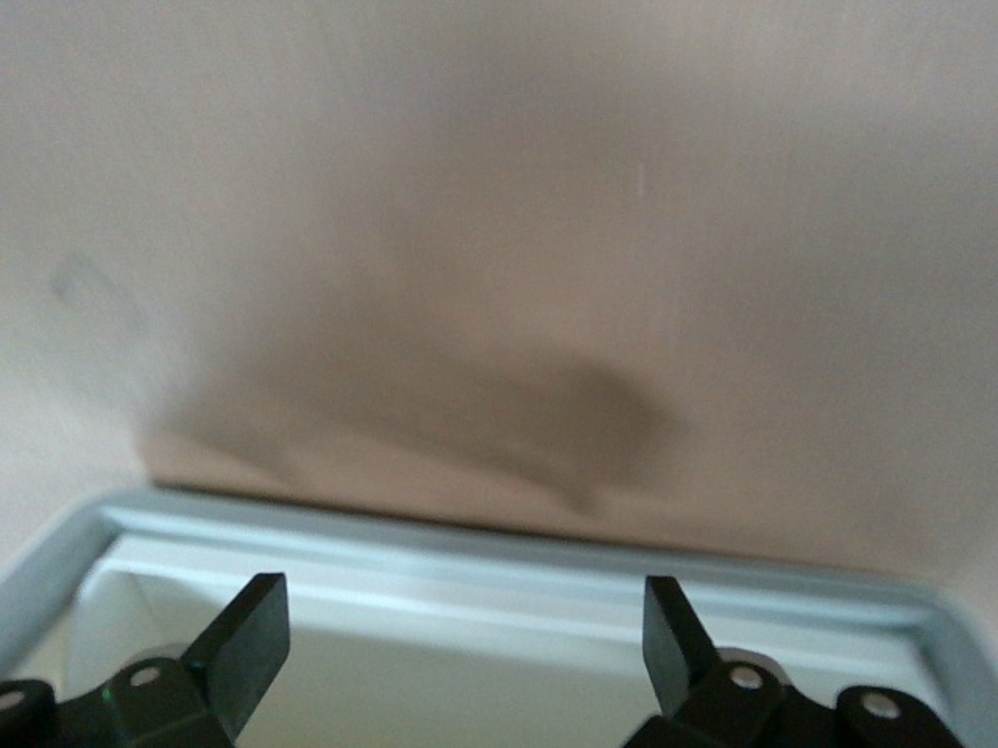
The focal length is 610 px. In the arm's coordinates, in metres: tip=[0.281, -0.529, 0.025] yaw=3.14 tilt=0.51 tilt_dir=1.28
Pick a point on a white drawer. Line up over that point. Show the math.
White drawer: pixel (515, 553)
Going straight down, the gripper lands at: (489, 511)
Offset right in the image ≈ 0.010 m
Offset up in the image ≈ -0.008 m
Image right, in the arm's axes = (cos(yaw), sin(yaw)) = (cos(3.14), sin(3.14)) = (-1.000, 0.002)
Image up, in the arm's axes = (-sin(yaw), cos(yaw)) = (-0.002, -1.000)
Move = offset right × image right + offset up × image up = 0.010 × (-1.000, 0.002) + (-0.008) × (-0.002, -1.000) = (-0.010, 0.008) m
Target = tip + move = (0.281, -0.529) + (-0.010, 0.008) = (0.271, -0.521) m
Length of the move = √((-0.010)² + 0.008²) = 0.013 m
Lined up before moving (within 0.02 m)? 0.013 < 0.02, so yes
